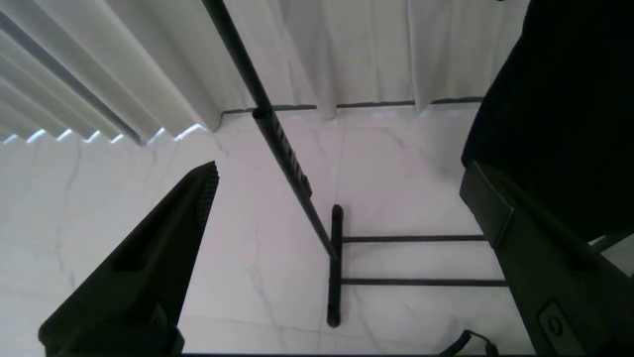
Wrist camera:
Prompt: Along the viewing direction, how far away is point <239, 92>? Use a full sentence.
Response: The camera sees point <239, 92> at a depth of 1429 mm.

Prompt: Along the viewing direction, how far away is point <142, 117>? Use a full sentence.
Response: The camera sees point <142, 117> at a depth of 1475 mm.

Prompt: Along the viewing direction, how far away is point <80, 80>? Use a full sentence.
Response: The camera sees point <80, 80> at a depth of 1286 mm.

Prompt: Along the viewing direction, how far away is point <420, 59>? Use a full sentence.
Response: The camera sees point <420, 59> at a depth of 1130 mm.

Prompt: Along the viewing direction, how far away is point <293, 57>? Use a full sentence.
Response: The camera sees point <293, 57> at a depth of 1162 mm.

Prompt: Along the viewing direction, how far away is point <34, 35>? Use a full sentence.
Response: The camera sees point <34, 35> at a depth of 1115 mm.

